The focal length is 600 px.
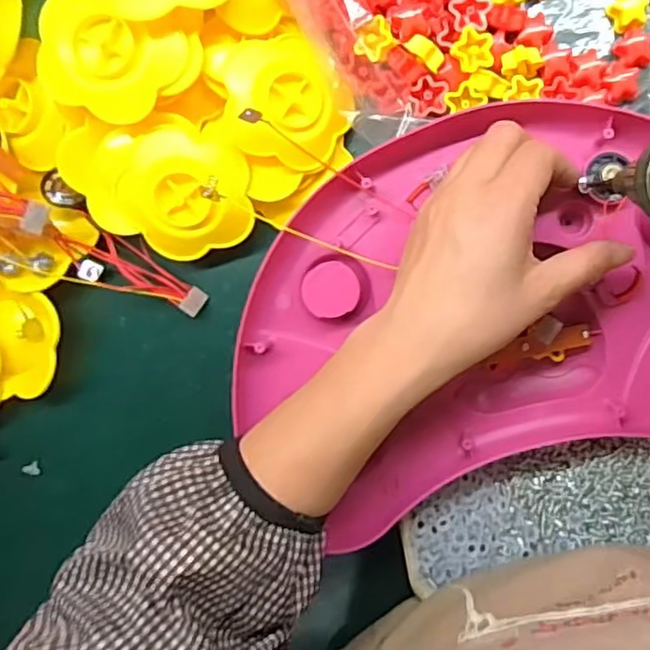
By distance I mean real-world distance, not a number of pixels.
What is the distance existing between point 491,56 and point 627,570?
0.292 m

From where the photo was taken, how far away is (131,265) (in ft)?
1.334

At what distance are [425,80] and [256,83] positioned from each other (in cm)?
10.3

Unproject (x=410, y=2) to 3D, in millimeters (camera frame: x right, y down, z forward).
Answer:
(54, -202, 351)

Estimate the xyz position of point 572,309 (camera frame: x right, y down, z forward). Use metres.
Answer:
(0.150, -0.010, 0.342)

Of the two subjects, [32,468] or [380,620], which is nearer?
[380,620]

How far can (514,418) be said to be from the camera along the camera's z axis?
1.177 ft

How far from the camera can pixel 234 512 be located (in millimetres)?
300

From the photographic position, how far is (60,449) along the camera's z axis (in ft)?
1.491

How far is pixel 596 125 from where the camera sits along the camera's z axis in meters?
0.325

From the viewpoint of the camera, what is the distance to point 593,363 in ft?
1.130

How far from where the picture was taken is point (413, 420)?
0.369 meters

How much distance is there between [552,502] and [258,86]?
0.307 meters

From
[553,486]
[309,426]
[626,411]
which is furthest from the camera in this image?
[553,486]

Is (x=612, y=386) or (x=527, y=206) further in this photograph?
(x=612, y=386)

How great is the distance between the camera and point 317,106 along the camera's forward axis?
14.17 inches

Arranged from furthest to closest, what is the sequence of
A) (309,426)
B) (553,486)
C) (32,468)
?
(32,468)
(553,486)
(309,426)

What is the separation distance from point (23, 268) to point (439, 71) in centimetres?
28.1

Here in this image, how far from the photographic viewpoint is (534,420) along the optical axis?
0.356 metres

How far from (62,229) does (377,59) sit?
0.733 feet

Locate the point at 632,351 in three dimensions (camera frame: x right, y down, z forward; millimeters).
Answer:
(184, 15, 335)

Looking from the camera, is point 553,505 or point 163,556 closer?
point 163,556

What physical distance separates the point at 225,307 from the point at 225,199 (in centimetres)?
7.7
